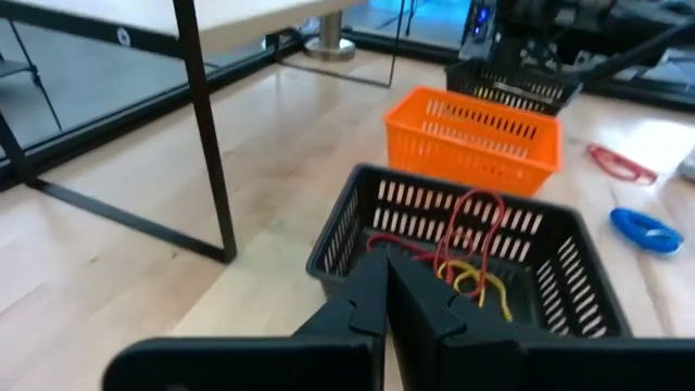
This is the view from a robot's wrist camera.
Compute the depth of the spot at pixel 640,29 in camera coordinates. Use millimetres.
697 millimetres
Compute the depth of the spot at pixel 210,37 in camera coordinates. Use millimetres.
175 millimetres
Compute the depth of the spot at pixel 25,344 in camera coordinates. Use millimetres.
192 millimetres
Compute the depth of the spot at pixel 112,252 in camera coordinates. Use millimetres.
248 millimetres
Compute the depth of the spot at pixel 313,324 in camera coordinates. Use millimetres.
62 millimetres
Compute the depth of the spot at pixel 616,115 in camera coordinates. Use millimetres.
542 millimetres
